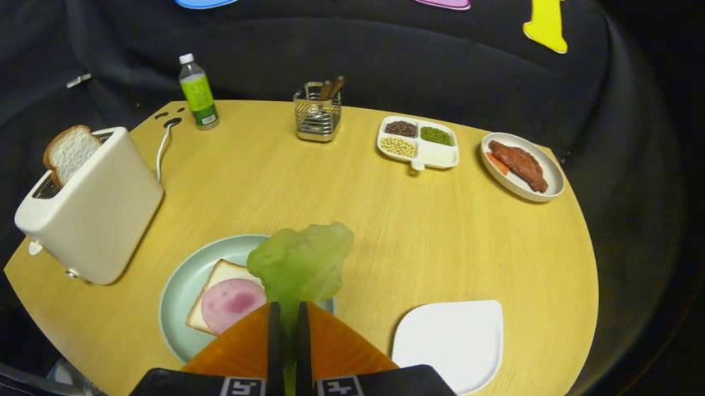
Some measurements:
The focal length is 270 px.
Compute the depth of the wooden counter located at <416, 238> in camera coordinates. about 361 mm
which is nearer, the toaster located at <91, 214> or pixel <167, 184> the toaster located at <91, 214>
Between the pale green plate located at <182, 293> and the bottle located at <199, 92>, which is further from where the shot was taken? the bottle
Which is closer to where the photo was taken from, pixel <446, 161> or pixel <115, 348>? pixel <115, 348>
